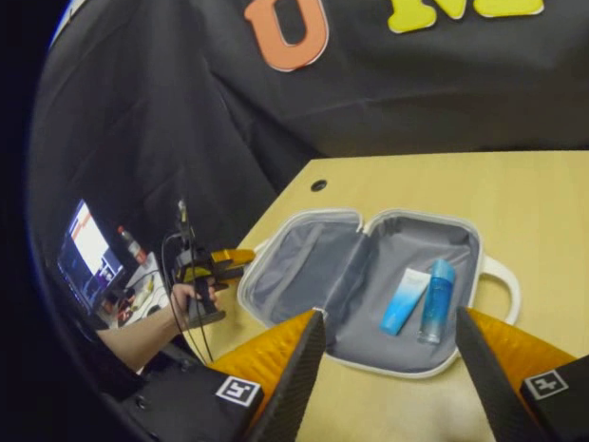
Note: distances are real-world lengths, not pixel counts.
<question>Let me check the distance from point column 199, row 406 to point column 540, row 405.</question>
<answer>It comes to 100 mm.</answer>
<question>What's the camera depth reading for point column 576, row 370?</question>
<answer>Close to 58 mm.</answer>
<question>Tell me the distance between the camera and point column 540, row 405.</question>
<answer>About 52 mm.</answer>
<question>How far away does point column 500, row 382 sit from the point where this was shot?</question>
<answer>Point column 500, row 382 sits about 76 mm away.</answer>
